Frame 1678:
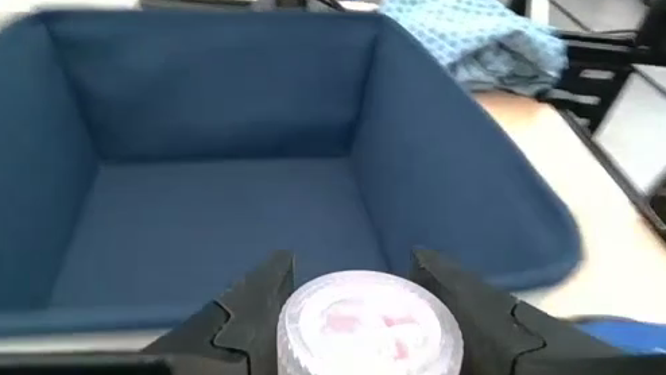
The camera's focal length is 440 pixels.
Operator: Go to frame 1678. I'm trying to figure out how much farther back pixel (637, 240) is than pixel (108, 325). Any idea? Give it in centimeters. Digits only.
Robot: 25.3
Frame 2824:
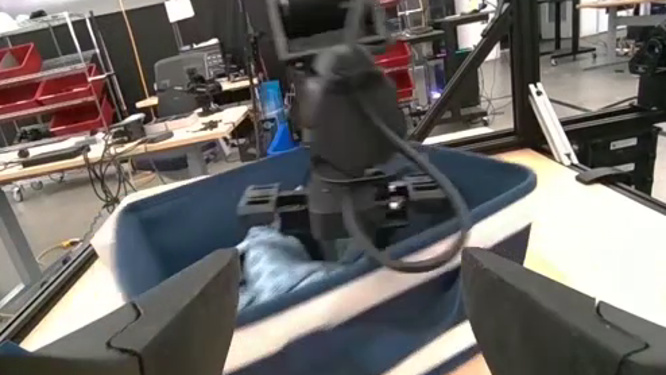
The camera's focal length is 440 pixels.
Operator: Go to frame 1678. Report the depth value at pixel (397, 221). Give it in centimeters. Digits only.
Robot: 30.7
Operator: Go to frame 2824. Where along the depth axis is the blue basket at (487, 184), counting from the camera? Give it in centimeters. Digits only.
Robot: 33.5
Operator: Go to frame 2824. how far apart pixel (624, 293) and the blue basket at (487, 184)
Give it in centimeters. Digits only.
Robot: 17.0
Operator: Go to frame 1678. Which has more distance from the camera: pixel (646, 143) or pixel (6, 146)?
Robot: pixel (646, 143)
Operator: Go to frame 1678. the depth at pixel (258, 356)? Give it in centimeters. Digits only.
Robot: 6.5
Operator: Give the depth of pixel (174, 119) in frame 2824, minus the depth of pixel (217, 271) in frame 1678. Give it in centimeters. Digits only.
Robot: 211.1
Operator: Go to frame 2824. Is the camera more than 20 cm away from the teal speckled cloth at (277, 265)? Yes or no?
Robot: Yes
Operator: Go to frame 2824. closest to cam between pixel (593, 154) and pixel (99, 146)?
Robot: pixel (593, 154)
